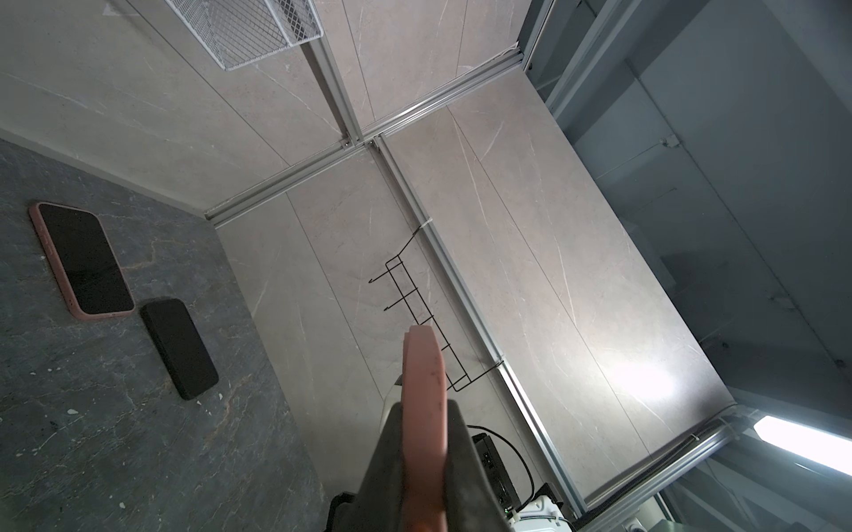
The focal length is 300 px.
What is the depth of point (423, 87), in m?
0.794
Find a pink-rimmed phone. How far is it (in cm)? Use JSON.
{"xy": [72, 257], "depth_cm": 37.5}
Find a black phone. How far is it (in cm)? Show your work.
Position in the image: (167, 318)
Opposite edges: (158, 300), (202, 392)
Size in pixels = √((202 - 158)² + (392 - 300)²) = 102 px
Actual size ≈ 15.0 cm
Depth = focal length · actual size / size in pixels = 300 · 15.0 / 102 = 44.1 cm
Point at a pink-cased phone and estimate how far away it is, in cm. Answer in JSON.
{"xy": [78, 313], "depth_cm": 35.3}
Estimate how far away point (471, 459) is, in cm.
6.9
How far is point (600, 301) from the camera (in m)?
0.765
